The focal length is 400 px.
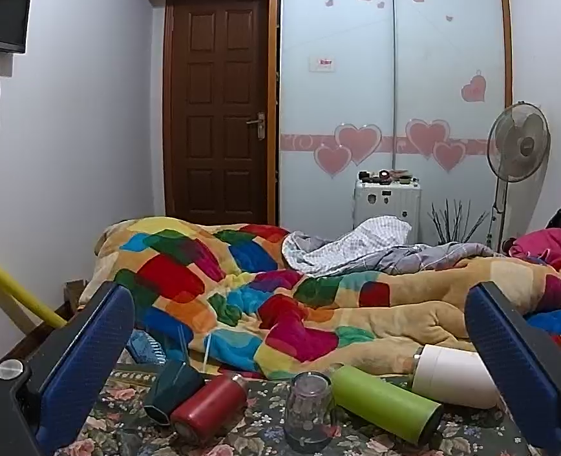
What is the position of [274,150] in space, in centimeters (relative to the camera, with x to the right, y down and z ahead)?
(-3.9, -47.0, 239.6)

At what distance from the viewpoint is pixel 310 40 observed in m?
2.23

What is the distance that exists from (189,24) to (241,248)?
232.4 cm

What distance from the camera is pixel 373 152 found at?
93.73 inches

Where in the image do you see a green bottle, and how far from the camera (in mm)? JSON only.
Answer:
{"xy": [386, 403], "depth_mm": 487}

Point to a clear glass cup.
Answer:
(309, 409)

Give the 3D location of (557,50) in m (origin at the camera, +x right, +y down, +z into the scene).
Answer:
(1.486, -0.898, 1.585)

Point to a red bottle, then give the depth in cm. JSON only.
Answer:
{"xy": [212, 406], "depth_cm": 50.7}

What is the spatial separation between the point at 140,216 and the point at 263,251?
1.88m

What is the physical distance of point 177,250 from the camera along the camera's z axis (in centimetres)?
111.3

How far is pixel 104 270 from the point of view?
106.1cm

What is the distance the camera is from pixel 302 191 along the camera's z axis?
248.3 cm

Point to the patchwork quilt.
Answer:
(299, 300)

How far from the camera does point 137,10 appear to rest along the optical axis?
8.101ft

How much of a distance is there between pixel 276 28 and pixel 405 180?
1.20 m

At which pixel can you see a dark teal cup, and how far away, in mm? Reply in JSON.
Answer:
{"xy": [173, 390], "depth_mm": 525}

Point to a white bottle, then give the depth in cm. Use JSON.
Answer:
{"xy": [454, 377], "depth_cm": 50.2}

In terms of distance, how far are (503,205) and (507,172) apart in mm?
269

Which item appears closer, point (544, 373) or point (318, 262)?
point (544, 373)

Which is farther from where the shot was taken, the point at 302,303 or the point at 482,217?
the point at 482,217

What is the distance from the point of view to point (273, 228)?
147.5 cm

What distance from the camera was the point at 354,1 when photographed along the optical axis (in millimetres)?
2137
